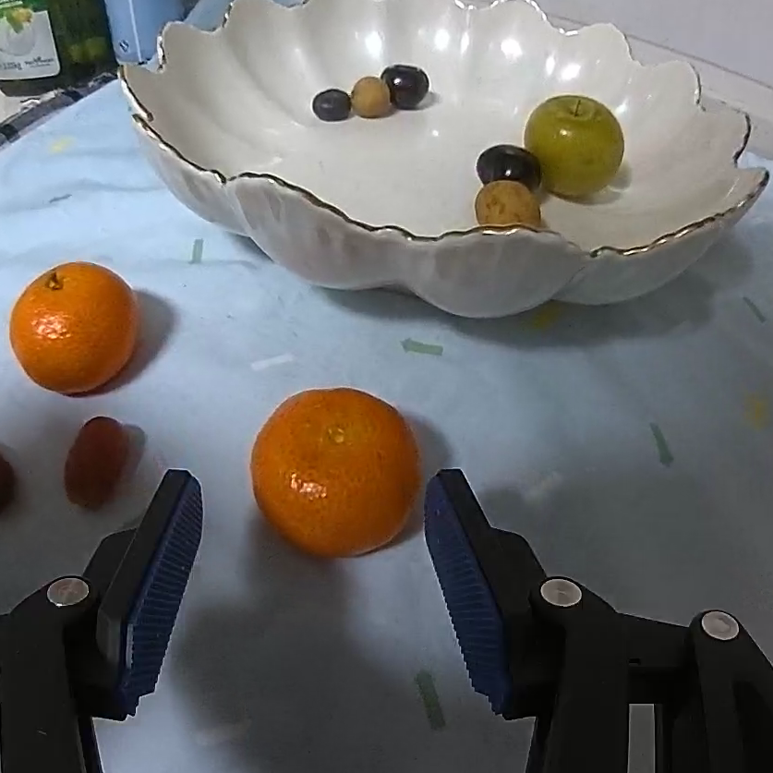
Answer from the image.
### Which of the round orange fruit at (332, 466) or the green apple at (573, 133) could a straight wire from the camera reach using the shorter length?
the round orange fruit

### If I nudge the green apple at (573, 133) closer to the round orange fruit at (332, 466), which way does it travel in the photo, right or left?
left

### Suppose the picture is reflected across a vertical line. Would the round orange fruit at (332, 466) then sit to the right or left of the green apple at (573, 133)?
right

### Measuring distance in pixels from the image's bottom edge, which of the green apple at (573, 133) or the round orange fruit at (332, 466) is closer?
the round orange fruit

